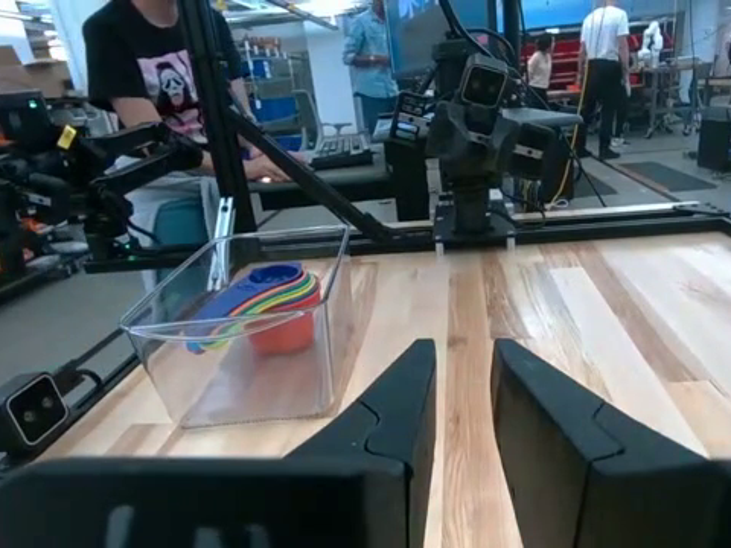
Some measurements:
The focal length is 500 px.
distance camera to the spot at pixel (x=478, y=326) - 51.2 cm.
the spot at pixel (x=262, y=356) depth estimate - 38.5 cm.
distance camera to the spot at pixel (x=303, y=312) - 36.1 cm.
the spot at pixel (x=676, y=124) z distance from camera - 405.4 cm.
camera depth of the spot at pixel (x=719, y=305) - 47.7 cm.
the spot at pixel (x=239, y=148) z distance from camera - 75.7 cm.
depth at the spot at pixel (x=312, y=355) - 38.3 cm.
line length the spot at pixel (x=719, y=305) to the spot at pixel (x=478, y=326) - 25.4 cm.
